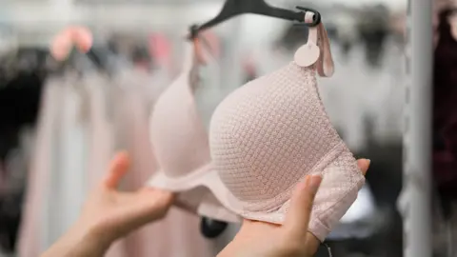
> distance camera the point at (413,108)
Around 114.0 cm.
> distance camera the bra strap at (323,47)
Around 95.2 cm.
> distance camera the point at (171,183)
Around 114.5 cm.
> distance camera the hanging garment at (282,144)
Around 94.0 cm.
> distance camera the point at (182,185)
Around 113.1 cm.
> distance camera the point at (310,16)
Around 95.0 cm.
